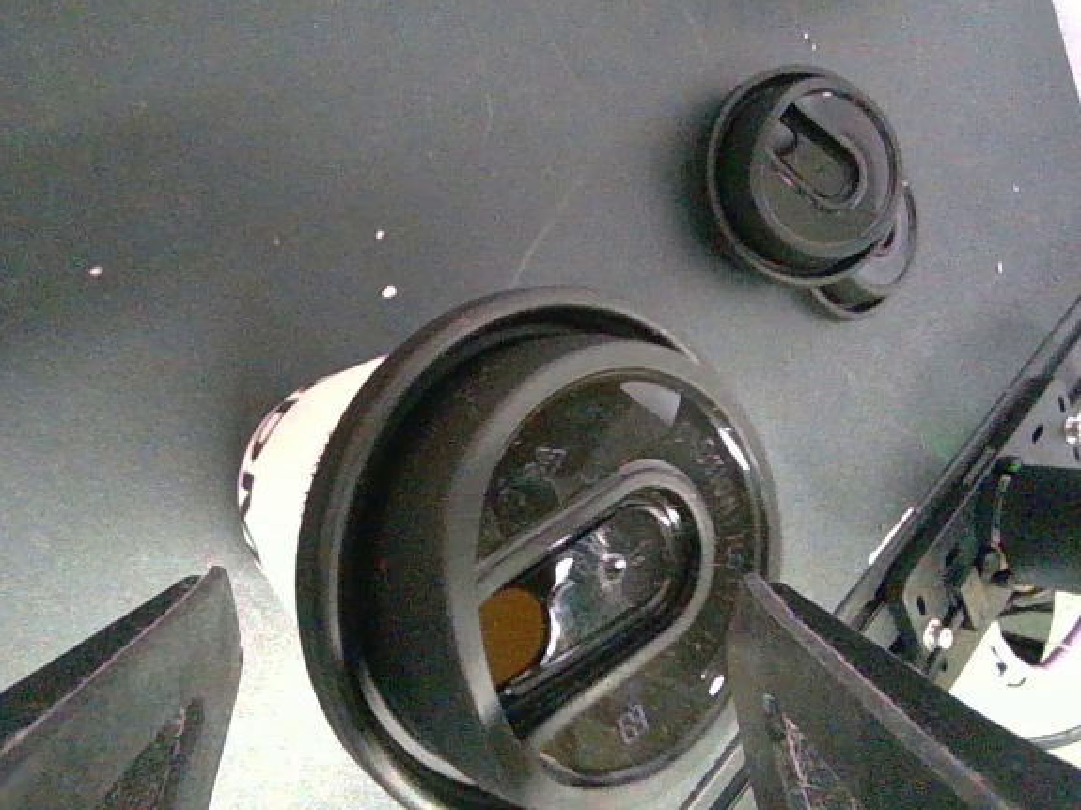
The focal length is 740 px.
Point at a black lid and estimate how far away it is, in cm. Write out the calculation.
Position in the image: (803, 151)
Edge pixels: (709, 176), (901, 176)
Size in pixels = 901 - 709 = 192 px
True size ~ 7.8 cm
Depth = focal length * true size / size in pixels = 740 * 7.8 / 192 = 30.1 cm
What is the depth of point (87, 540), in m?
0.182
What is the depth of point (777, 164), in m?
0.279
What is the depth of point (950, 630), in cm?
35.4
